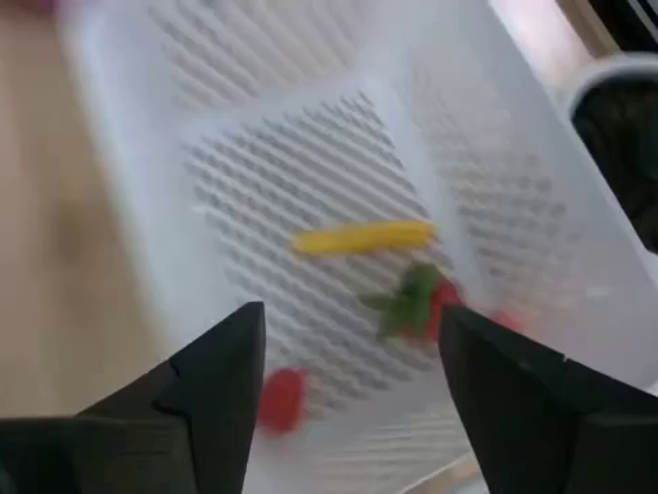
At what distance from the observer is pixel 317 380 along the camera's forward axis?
26.3cm

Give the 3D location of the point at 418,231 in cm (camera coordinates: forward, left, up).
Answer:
(28.3, -5.7, 1.0)

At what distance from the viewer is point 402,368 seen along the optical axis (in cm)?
27.1

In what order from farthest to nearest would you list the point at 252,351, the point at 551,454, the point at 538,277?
the point at 538,277 → the point at 252,351 → the point at 551,454

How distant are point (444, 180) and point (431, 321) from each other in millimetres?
86

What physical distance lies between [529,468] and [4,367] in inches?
10.89

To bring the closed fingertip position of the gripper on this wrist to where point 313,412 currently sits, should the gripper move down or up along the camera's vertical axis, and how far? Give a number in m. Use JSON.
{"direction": "down", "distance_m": 0.078}

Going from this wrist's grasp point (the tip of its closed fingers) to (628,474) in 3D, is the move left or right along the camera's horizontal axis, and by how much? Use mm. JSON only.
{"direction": "right", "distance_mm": 26}

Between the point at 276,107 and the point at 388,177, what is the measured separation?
8.6 centimetres

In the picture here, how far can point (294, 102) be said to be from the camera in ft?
0.933

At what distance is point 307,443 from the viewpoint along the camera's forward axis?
0.253m

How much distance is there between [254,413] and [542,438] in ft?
0.176

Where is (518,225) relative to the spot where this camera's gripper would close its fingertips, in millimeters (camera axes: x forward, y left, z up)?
(130, -93, 29)

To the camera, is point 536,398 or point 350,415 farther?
point 350,415

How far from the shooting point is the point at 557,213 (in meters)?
0.219

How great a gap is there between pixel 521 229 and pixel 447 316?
15.9cm

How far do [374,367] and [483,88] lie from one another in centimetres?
17.0

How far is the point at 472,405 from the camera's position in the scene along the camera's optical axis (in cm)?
8.9

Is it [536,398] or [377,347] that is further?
[377,347]

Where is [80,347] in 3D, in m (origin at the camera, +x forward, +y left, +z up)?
(0.252, 0.144, -0.058)

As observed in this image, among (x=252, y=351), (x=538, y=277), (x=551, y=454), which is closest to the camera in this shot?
(x=551, y=454)

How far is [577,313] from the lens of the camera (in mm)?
223

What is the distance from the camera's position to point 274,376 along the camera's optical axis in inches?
9.91

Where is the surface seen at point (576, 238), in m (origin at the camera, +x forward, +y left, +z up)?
(0.214, -0.119, 0.004)

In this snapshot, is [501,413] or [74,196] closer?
[501,413]

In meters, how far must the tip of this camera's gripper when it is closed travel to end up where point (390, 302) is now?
0.169

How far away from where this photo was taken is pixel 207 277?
0.264m
